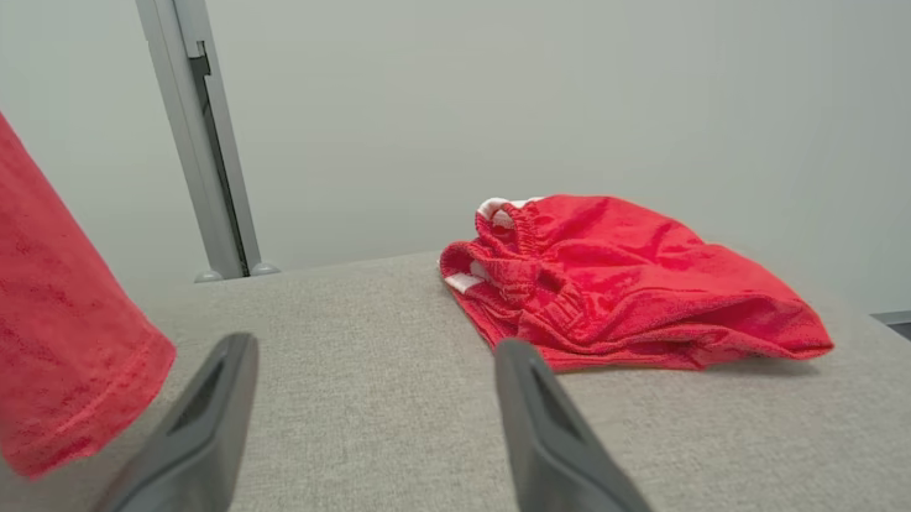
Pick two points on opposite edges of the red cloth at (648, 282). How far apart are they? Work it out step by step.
Actual size ≈ 17.1 cm
Edge pixels: (448, 284), (780, 281)
Size in pixels = √((780 - 448)² + (284 - 281)²) = 332 px
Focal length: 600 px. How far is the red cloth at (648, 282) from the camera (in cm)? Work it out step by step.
Distance = focal length · actual size / size in pixels = 600 · 17.1 / 332 = 30.9 cm
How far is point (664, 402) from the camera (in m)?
0.270
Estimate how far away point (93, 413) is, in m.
0.215
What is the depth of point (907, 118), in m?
0.675
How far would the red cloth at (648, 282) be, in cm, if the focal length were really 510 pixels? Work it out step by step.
Distance = focal length · actual size / size in pixels = 510 · 17.1 / 332 = 26.3 cm
